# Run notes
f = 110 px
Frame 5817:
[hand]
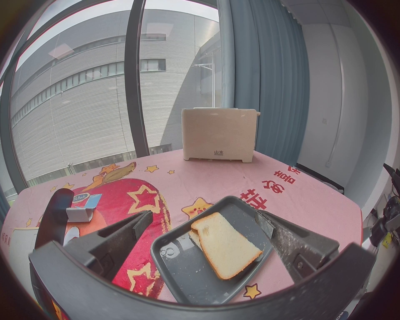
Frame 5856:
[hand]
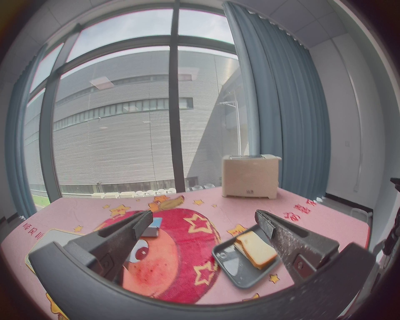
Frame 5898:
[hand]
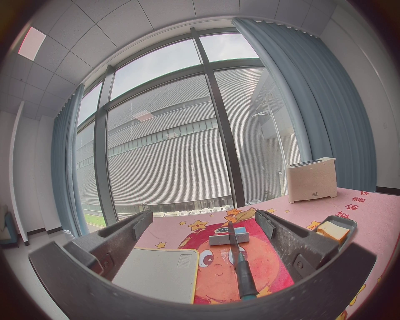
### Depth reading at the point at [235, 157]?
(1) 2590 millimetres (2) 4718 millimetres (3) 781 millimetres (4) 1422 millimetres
(3)

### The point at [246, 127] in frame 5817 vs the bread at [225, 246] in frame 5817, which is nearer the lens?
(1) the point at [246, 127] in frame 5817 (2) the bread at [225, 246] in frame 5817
(2)

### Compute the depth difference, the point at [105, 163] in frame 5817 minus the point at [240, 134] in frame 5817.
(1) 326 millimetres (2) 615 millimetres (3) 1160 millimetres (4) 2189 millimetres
(1)

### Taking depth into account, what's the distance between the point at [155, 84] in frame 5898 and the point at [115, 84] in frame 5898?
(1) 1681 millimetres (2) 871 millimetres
(2)

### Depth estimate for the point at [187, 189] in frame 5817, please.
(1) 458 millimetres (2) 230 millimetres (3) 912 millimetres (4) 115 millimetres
(2)

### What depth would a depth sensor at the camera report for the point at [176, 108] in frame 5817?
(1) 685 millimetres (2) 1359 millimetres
(1)

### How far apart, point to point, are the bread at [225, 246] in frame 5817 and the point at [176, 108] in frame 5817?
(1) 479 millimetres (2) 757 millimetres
(2)

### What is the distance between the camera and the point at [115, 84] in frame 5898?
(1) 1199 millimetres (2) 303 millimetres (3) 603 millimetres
(1)

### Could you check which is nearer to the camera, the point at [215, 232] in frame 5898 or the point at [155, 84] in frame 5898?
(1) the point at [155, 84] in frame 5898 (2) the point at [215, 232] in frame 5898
(2)

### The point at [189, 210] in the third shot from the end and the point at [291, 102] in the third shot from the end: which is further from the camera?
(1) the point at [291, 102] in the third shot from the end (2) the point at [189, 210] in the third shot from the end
(1)

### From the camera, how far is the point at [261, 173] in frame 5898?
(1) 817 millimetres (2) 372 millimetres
(1)

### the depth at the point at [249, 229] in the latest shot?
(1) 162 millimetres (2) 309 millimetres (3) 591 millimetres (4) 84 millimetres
(2)

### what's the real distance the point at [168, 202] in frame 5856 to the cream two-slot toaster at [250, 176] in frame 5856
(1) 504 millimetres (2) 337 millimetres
(2)

